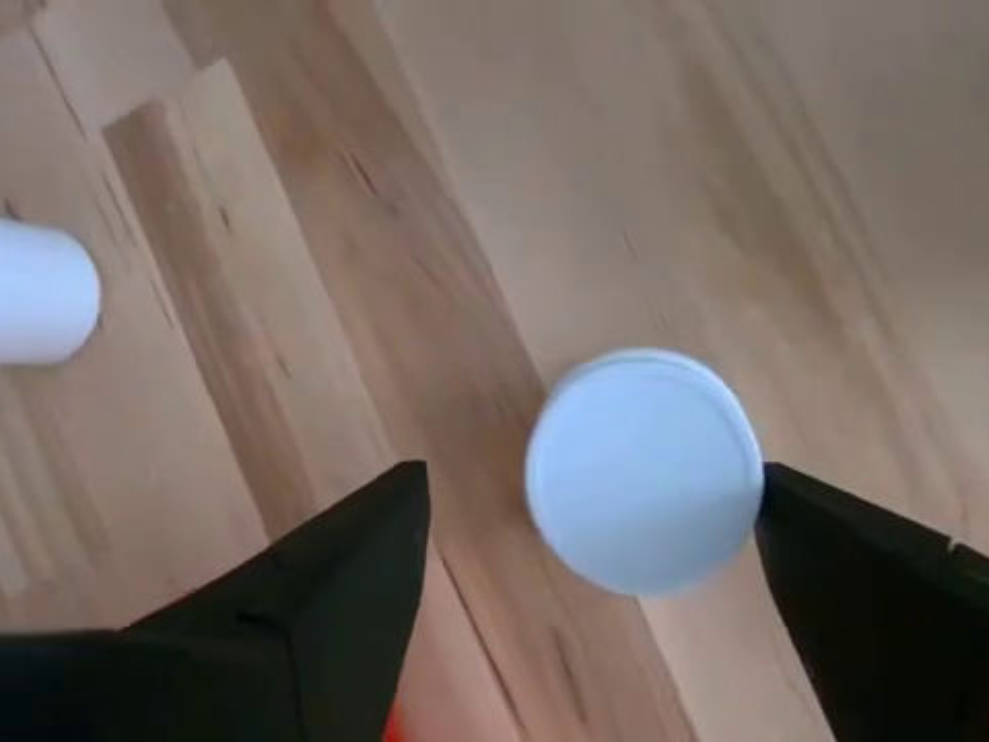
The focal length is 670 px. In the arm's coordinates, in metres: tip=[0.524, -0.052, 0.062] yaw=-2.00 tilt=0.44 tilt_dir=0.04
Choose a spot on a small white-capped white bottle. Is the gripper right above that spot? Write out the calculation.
Small white-capped white bottle: at (643, 470)
Going straight down, the gripper lands at: (600, 486)
Error right in the image ≈ 0.007 m
Error up in the image ≈ 0.003 m
Image right, in the arm's axes = (cos(yaw), sin(yaw)) = (cos(-2.00), sin(-2.00)) = (-0.416, -0.909)
Image up, in the arm's axes = (-sin(yaw), cos(yaw)) = (0.909, -0.416)
Move = error right * image right + error up * image up = 0.007 * (-0.416, -0.909) + 0.003 * (0.909, -0.416) = (0.000, -0.008) m
New position = tip + move = (0.524, -0.052) + (0.000, -0.008) = (0.524, -0.060) m
Distance to move = sqrt(0.000^2 + (-0.008)^2) = 0.008 m
Lined up (within 0.02 m)? 0.008 < 0.02, so yes
